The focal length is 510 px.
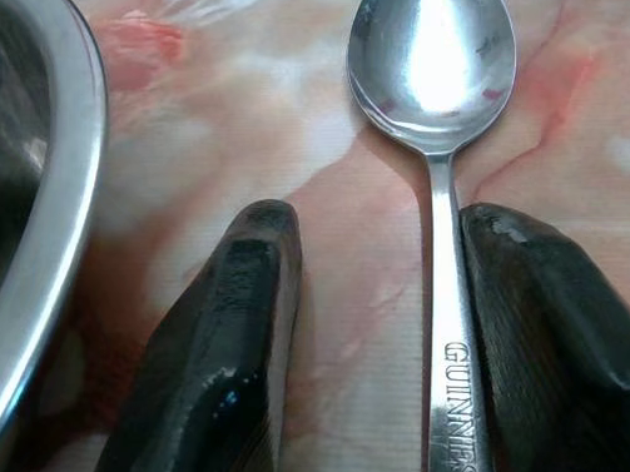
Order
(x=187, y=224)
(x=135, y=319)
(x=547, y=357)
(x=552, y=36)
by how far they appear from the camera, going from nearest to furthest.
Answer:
1. (x=547, y=357)
2. (x=135, y=319)
3. (x=187, y=224)
4. (x=552, y=36)

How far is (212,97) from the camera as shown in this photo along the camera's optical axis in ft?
0.45

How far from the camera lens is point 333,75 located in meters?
0.14

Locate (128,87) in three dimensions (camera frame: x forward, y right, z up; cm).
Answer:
(14.3, -5.3, 4.3)

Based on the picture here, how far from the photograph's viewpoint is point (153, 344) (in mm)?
62

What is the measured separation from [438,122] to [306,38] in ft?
0.18

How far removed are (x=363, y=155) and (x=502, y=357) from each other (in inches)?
2.38

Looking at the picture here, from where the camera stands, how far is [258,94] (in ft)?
0.45

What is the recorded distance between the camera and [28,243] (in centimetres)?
6.2

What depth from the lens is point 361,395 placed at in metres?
0.09

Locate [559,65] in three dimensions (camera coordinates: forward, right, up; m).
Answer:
(0.140, 0.067, 0.047)

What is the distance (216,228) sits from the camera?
114 millimetres

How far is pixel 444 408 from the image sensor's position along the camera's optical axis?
0.258ft

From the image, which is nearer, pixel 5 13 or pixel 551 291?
pixel 551 291

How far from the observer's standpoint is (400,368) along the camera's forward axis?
90mm

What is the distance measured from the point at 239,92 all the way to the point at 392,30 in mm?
44

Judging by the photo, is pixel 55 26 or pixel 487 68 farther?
pixel 487 68

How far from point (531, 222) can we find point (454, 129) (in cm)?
4.2

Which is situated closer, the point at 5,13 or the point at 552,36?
the point at 5,13

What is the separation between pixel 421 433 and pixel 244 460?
3.6 centimetres

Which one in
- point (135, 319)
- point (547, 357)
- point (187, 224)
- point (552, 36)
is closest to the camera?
point (547, 357)

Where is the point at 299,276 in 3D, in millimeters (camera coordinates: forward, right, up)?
(95, -3, -8)

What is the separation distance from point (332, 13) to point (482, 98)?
0.06 metres
